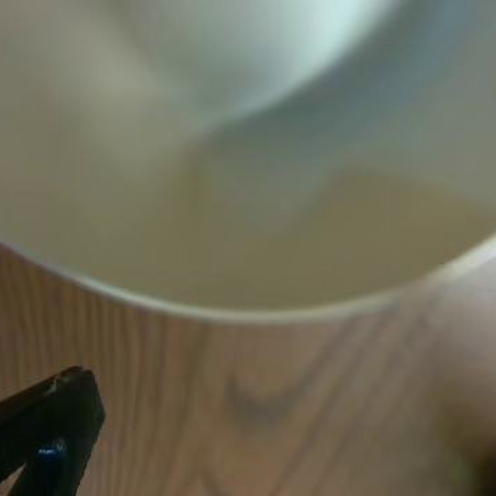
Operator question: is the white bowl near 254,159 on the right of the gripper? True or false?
false
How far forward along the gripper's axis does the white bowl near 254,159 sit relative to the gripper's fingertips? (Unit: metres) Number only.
0.087
